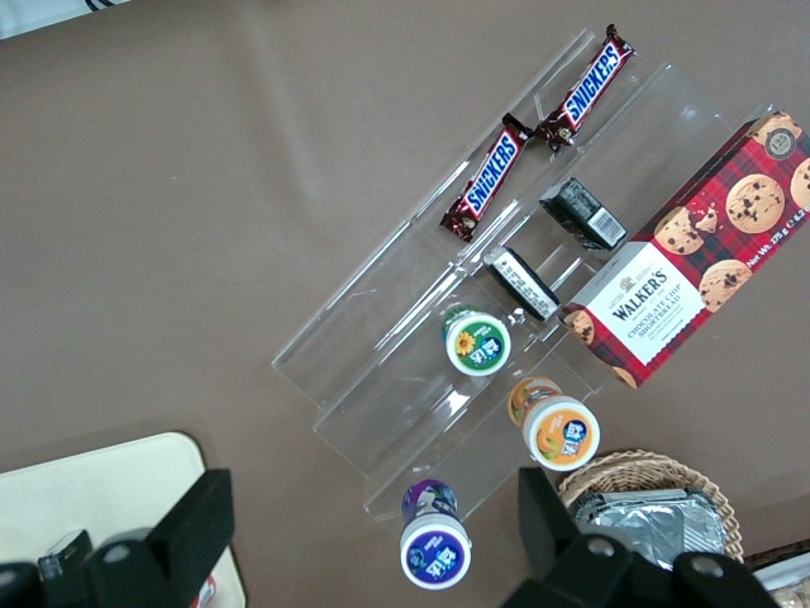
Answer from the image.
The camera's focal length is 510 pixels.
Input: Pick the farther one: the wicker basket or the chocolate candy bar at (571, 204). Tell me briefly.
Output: The wicker basket is farther.
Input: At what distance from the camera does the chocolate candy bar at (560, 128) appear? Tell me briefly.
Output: The chocolate candy bar at (560, 128) sits about 50.4 cm away.
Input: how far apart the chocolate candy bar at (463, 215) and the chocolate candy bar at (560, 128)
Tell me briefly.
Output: About 12.8 cm, straight-line.
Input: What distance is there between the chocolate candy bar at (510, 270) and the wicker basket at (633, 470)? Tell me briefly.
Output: Approximately 30.9 cm.
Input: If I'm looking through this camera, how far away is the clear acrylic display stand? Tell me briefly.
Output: 58.5 cm.
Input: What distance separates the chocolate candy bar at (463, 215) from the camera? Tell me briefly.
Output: I'd say 51.7 cm.
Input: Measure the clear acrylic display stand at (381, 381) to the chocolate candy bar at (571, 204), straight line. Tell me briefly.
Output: The distance is about 29.0 cm.
